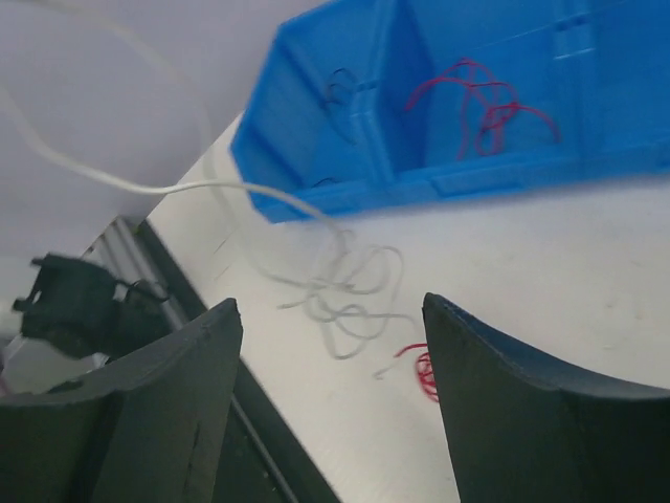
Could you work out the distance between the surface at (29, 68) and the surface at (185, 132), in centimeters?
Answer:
About 22.5 centimeters
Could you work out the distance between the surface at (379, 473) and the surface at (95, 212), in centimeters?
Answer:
About 63.1 centimeters
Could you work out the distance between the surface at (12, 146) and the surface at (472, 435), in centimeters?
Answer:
About 72.2 centimeters
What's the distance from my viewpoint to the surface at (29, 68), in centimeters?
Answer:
About 55.3 centimeters
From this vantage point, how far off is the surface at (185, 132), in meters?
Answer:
About 0.712 meters
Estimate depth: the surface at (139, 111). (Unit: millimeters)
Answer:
About 655 millimeters
